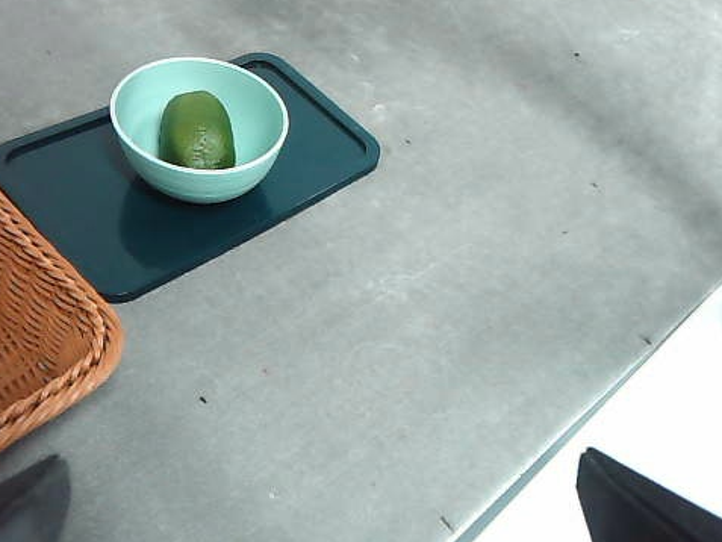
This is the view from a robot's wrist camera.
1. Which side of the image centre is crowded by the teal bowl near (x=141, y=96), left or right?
Left
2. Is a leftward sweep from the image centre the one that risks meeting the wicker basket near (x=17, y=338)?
Yes
